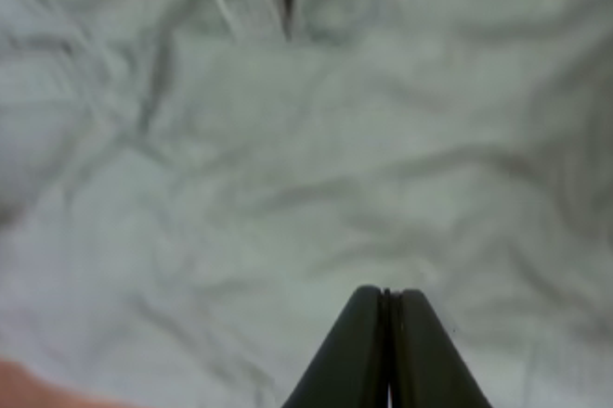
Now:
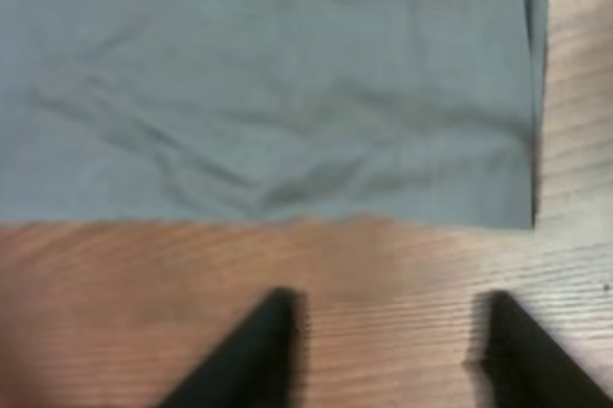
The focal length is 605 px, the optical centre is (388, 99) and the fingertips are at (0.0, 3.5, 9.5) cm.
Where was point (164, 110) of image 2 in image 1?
[268, 356]
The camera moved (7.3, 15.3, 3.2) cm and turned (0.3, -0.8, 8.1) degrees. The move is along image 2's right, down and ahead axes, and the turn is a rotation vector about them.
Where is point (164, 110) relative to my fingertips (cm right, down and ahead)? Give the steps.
Same point in image 1: (268, 356)
Lens distortion: small
Corrected for the turn = (268, 356) rotated by (-0.3, 0.8, -8.1) degrees = (314, 373)
Disparity in y = 373 - 110 = 263 px
Pixels from centre = 373 - 99 = 274 px
Depth = (focal length · move down - pixels from centre · move ahead) / disparity = (605 · 15.3 - 274 · 3.2) / 263 = (9256.5 - 876.8) / 263 = 8379.7 / 263 = 31.9 cm
Right of the camera = (x - centre x) · depth / focal length = (164 - 388) · 31.9 / 605 = -11.8 cm
Down from the camera = (y - centre y) · depth / focal length = (110 - 99) · 31.9 / 605 = 0.6 cm
From the fingertips = (right, down, depth) - fingertips = (-11.8, 0.6, 31.9) - (0.0, 3.5, 9.5) = (-11.8, -2.9, 22.4) cm
Would the fingertips close on that exact spot? no
